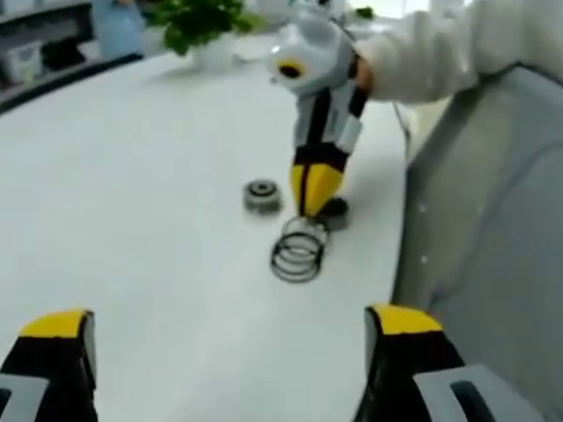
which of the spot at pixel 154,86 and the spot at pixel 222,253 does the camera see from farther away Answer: The spot at pixel 154,86
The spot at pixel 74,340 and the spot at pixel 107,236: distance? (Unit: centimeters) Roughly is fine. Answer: 23 cm
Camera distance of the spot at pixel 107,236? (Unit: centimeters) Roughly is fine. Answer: 27 cm
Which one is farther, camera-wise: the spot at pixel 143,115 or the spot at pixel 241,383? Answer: The spot at pixel 143,115
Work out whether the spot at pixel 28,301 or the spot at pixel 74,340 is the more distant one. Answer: The spot at pixel 28,301
